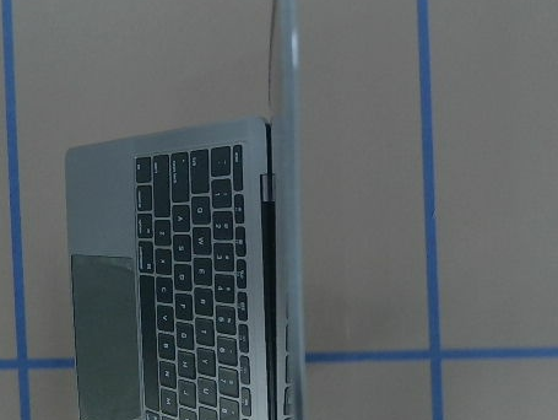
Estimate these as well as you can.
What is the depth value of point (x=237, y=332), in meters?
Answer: 0.296 meters.
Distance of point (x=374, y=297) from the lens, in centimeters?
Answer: 54.0 centimeters.
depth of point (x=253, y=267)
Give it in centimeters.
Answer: 29.1 centimeters.
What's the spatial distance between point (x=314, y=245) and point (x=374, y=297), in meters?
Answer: 0.076 meters.
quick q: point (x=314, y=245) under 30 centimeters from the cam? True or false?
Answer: False.
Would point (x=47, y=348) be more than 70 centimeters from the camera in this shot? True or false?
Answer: False.
